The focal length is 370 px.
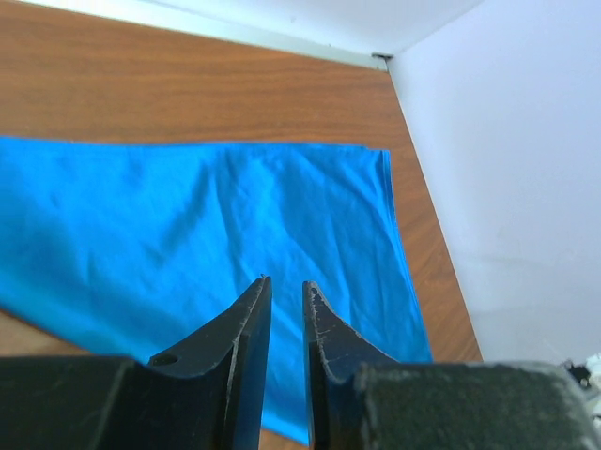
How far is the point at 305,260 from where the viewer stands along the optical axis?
342mm

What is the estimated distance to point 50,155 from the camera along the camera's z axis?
0.21 metres

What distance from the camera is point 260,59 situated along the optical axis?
0.37m

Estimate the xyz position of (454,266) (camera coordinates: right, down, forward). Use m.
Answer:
(0.257, 0.067, 0.632)

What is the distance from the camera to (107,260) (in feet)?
0.73

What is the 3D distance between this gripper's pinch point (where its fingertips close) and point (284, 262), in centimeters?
17.4

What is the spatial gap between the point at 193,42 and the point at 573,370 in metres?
0.48

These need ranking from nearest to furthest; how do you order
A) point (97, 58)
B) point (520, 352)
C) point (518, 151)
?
1. point (97, 58)
2. point (518, 151)
3. point (520, 352)

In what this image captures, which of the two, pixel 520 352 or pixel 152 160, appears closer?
pixel 152 160

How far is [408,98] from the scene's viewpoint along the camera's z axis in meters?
0.62

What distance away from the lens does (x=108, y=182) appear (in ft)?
0.76

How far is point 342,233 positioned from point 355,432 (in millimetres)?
359

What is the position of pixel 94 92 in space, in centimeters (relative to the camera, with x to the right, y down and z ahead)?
(-14.2, -9.1, 24.2)

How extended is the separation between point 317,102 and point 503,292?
1.419 feet

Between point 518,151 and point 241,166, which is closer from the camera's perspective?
point 241,166

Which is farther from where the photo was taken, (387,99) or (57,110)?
(387,99)

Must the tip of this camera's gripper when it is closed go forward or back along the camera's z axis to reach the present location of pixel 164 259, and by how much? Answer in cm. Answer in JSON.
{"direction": "forward", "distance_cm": 9.9}

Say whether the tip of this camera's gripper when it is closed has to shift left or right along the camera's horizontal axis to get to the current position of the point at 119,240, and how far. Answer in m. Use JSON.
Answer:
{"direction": "left", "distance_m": 0.110}

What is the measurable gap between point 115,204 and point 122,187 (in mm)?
13

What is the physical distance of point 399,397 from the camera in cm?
3.2

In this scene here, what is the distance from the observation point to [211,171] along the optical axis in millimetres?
289

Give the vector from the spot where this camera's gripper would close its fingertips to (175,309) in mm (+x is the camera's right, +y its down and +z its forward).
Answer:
(-80, 30, 96)

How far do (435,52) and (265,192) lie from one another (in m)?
0.43

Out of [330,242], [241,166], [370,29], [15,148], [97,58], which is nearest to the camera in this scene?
[15,148]

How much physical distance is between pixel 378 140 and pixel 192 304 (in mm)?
347

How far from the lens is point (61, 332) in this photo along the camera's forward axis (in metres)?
0.20

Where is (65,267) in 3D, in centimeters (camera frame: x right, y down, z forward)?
(-13.7, 2.3, 20.6)
